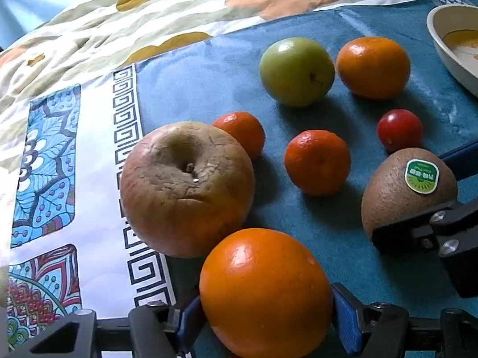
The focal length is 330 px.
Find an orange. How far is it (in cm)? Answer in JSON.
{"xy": [266, 294], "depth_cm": 11.2}
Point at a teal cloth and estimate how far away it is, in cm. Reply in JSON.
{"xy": [186, 88], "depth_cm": 27.0}
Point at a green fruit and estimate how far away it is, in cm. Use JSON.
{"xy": [295, 66], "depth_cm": 21.1}
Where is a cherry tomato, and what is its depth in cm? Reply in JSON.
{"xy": [400, 129], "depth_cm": 20.0}
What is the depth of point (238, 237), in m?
0.127
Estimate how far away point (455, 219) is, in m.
0.105
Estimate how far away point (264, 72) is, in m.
0.219
